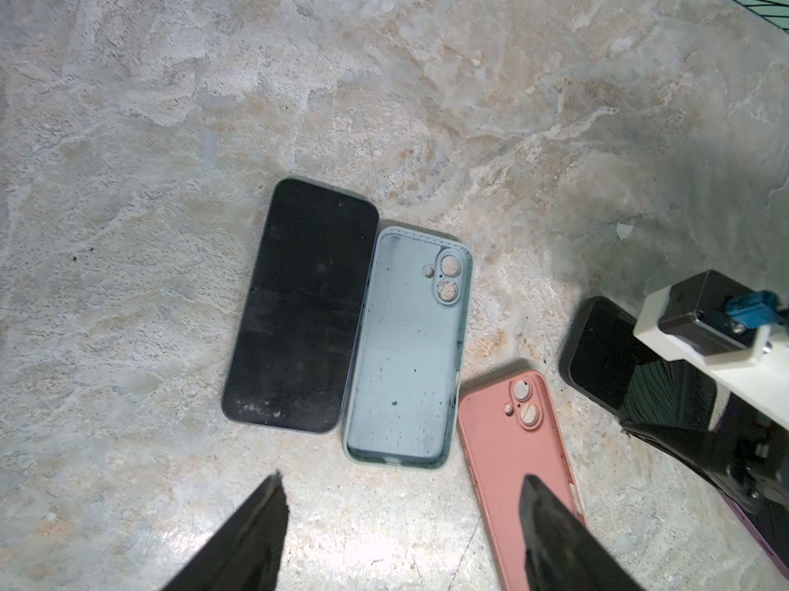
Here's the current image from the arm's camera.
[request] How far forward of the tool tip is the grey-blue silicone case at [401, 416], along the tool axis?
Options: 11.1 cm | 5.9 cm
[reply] 11.1 cm
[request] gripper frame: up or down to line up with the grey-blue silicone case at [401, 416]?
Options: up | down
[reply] down
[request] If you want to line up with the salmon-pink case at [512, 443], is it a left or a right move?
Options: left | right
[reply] right
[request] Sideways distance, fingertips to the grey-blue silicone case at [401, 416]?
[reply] Right by 0.4 cm
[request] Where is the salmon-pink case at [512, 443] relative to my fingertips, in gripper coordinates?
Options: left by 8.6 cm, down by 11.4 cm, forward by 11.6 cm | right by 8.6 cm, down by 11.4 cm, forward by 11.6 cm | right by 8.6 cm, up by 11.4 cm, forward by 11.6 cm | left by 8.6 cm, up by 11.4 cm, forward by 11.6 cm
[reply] right by 8.6 cm, down by 11.4 cm, forward by 11.6 cm
